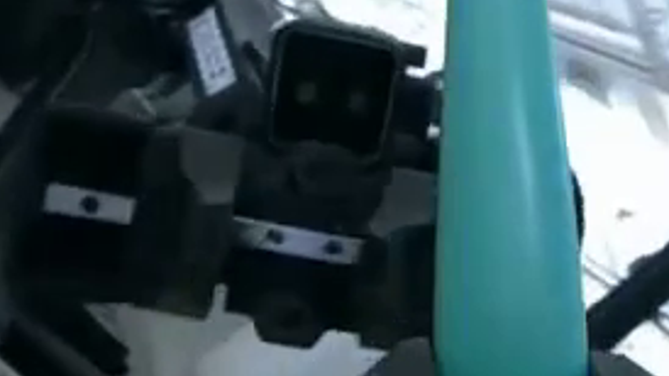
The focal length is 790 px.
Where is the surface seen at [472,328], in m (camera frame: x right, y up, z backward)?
(0.016, -0.016, -0.091)

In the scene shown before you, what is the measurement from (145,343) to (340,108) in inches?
29.89

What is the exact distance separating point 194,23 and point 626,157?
13.008 ft

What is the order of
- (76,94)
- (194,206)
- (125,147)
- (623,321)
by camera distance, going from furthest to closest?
(623,321) → (76,94) → (125,147) → (194,206)

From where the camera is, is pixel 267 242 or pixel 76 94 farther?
pixel 76 94

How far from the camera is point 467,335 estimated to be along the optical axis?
0.296 ft

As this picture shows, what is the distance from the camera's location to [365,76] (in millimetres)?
288

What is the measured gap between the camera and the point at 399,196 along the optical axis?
0.877ft

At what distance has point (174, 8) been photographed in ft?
1.81

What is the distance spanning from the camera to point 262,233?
26.9 cm

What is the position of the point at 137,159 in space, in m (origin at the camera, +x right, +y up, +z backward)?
(-0.065, 0.009, -0.278)

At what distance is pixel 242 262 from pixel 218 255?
2.3cm

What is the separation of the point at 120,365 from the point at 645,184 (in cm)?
380.4

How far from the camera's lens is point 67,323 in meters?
0.83

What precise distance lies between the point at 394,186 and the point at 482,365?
0.19 metres

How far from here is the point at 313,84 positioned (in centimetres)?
29.0

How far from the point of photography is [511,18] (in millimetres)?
111

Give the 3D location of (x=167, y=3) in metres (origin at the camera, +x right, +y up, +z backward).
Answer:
(-0.109, 0.121, -0.554)

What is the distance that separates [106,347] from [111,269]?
0.61 metres

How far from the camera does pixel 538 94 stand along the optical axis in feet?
0.34

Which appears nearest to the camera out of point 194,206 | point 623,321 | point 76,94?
point 194,206

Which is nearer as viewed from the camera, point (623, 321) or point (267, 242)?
point (267, 242)

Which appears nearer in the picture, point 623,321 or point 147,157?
point 147,157
